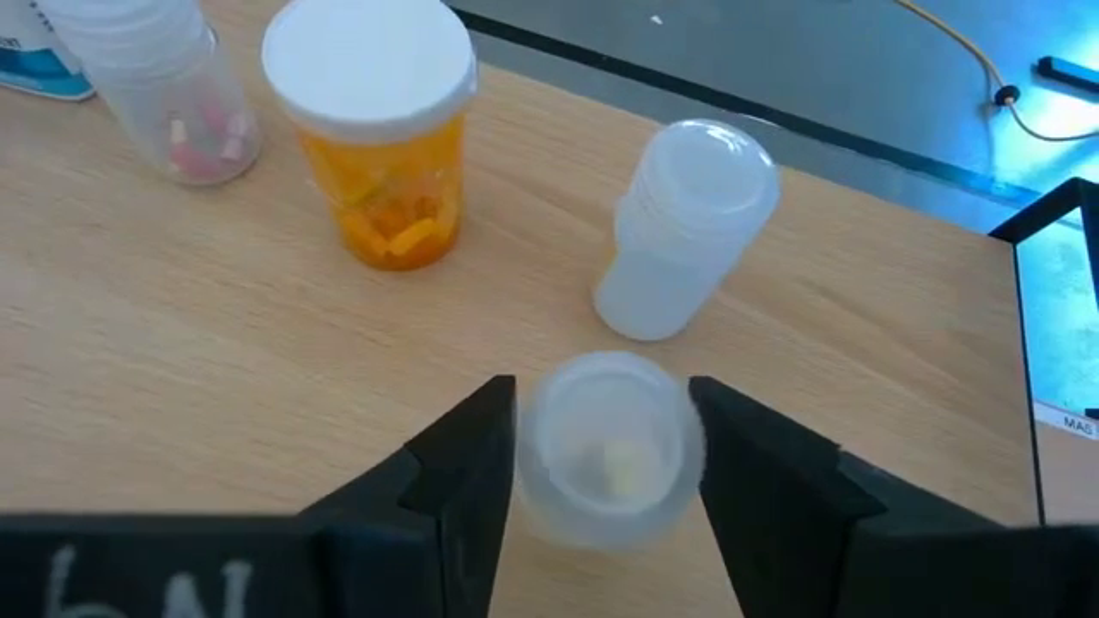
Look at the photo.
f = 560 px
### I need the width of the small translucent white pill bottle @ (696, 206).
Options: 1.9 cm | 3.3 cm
3.3 cm

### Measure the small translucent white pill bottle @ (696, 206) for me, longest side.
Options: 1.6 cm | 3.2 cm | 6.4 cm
6.4 cm

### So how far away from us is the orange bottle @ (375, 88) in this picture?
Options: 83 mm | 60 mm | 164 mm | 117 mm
117 mm

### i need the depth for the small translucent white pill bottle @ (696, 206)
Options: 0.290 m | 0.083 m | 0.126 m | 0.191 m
0.126 m

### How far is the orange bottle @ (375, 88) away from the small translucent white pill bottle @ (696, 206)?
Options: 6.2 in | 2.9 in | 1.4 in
2.9 in

